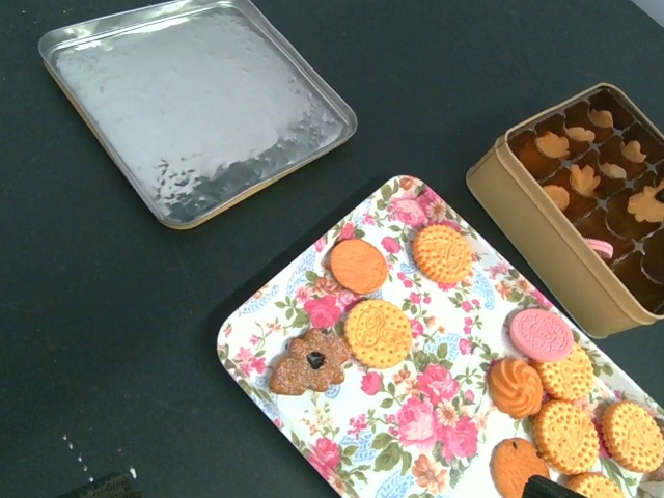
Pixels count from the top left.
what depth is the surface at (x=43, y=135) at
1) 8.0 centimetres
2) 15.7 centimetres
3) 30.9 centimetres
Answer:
3)
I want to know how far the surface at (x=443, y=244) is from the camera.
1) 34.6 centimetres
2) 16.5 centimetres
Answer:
1)
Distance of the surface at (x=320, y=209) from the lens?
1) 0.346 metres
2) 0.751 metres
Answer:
1)
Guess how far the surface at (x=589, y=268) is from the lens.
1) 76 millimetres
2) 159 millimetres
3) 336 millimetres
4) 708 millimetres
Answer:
3)
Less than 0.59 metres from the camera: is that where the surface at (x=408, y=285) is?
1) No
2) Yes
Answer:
2)
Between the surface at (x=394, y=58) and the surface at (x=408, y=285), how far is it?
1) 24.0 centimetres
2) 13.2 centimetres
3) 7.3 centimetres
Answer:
1)
